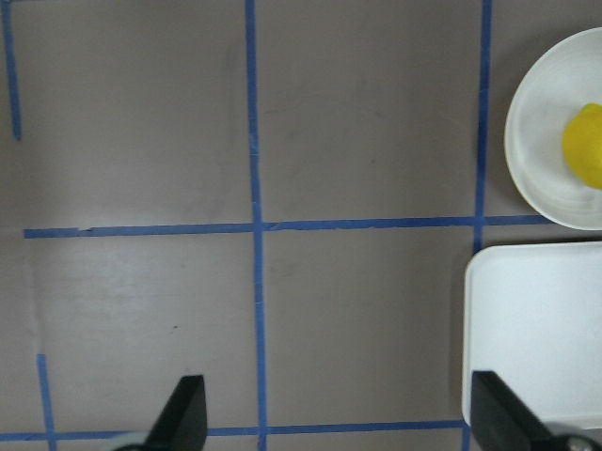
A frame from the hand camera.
Query: what correction lines the end effector up with the shallow white plate at [562, 82]? horizontal and vertical
Result: 25.3 cm to the right, 17.2 cm up
Query: Estimate how far from the lens the shallow white plate at [562, 82] is.
Result: approximately 44.5 cm
Query: Do I correct left or right to get aligned with the yellow lemon at [581, 138]?
Result: right
Query: In the gripper frame, how far must I translate up or down so I'm aligned with the yellow lemon at [581, 138]?
Result: 11.1 cm up
